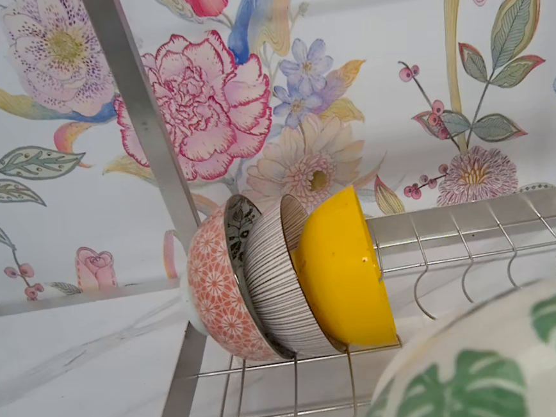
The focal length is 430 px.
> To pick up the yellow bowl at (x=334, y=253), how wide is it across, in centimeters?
4.9cm
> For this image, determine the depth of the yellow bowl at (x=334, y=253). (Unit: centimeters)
26.2cm
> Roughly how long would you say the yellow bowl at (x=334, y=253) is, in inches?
3.5in
